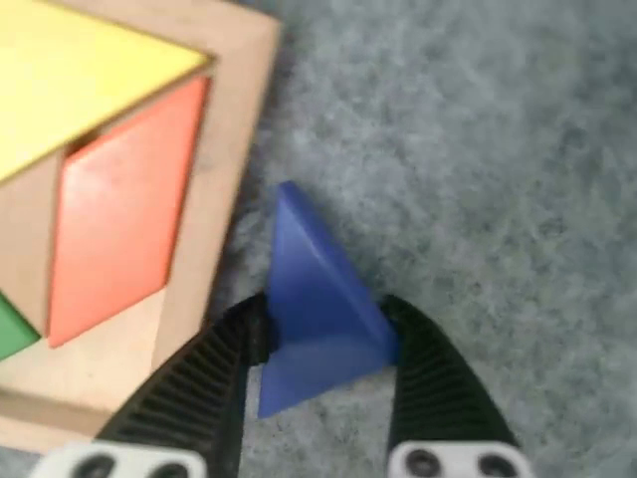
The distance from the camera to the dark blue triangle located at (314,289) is 109mm.
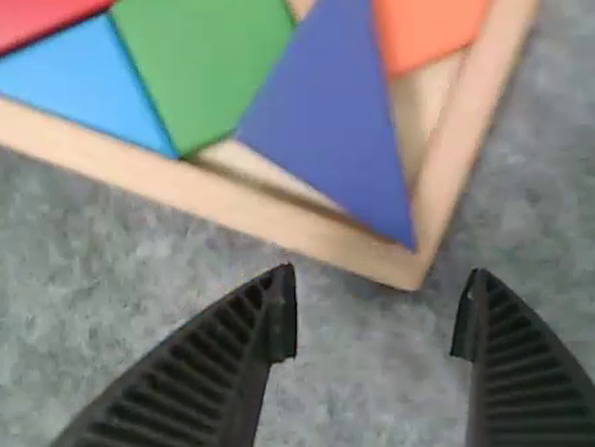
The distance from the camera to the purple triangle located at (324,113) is 132mm.
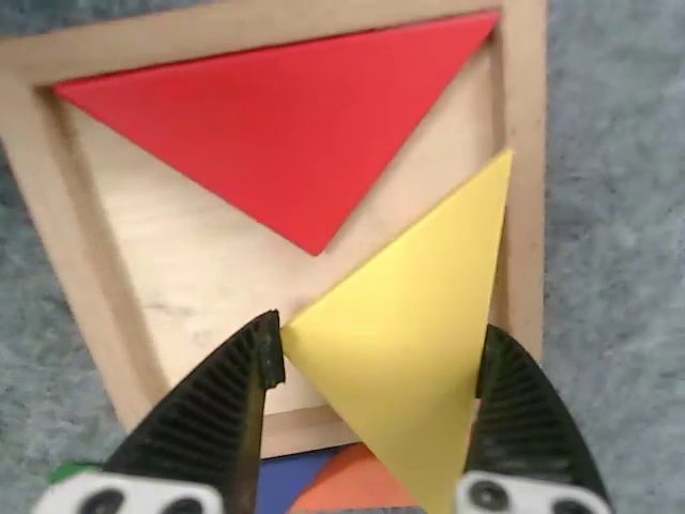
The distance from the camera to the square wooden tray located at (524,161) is 131mm.
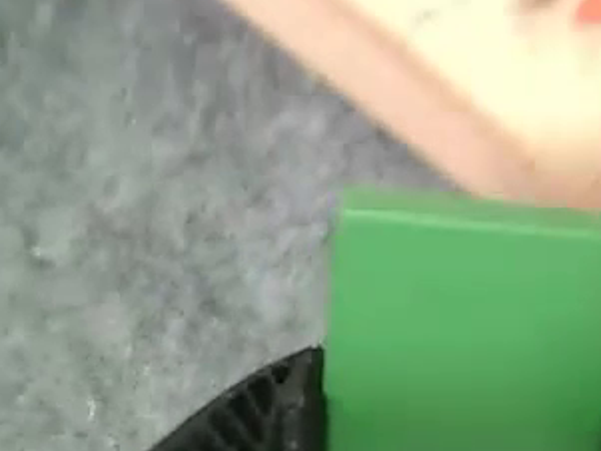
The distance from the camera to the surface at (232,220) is 168mm.
